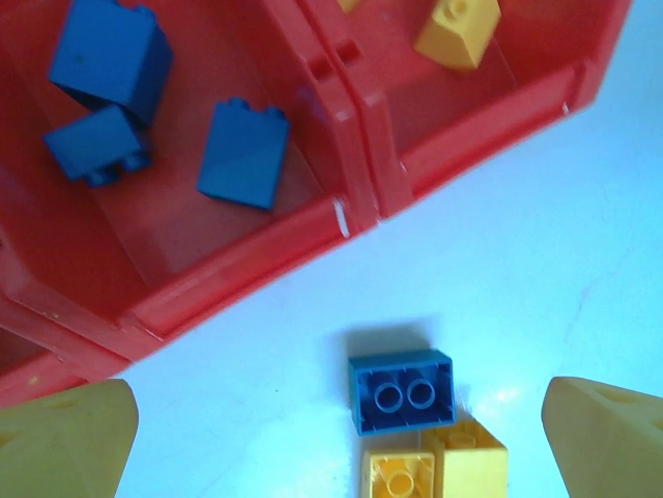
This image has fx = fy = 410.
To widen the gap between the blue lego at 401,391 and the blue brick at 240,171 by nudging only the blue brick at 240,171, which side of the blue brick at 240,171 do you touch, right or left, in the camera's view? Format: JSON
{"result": "right"}

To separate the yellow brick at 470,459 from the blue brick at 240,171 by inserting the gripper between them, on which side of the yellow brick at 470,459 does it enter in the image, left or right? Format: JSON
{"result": "left"}

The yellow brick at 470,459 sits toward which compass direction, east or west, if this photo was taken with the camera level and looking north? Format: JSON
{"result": "east"}

